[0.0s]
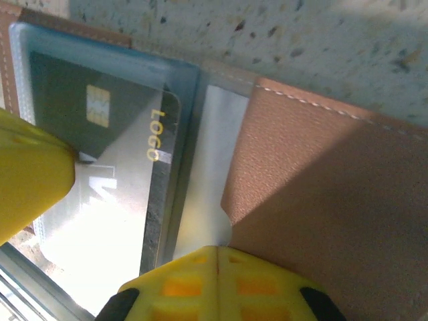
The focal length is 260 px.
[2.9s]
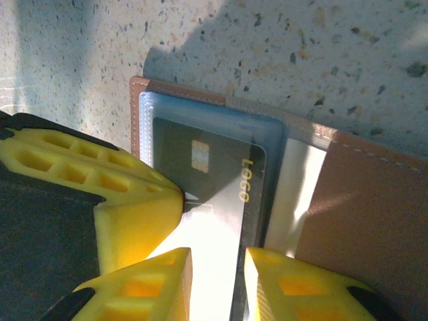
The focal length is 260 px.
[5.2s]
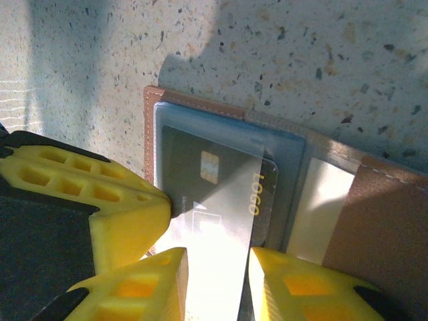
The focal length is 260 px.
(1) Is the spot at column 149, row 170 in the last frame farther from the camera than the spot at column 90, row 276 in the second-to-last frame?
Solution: Yes.
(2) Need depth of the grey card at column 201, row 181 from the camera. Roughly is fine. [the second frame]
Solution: 10 cm.
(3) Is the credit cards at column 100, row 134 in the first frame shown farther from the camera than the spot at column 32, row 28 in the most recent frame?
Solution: No.
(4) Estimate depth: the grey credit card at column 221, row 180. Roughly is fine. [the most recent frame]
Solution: 9 cm.
